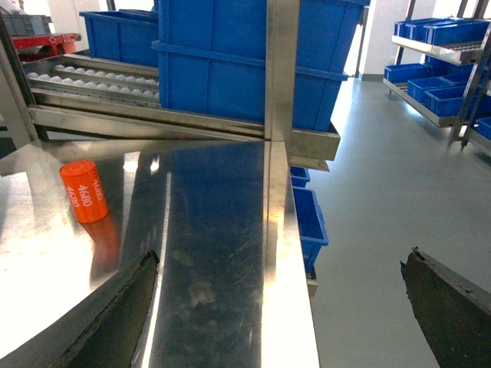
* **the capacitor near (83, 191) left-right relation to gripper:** left
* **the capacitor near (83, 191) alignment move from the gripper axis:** left 25 cm, down 15 cm
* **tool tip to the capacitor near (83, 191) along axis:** 29 cm
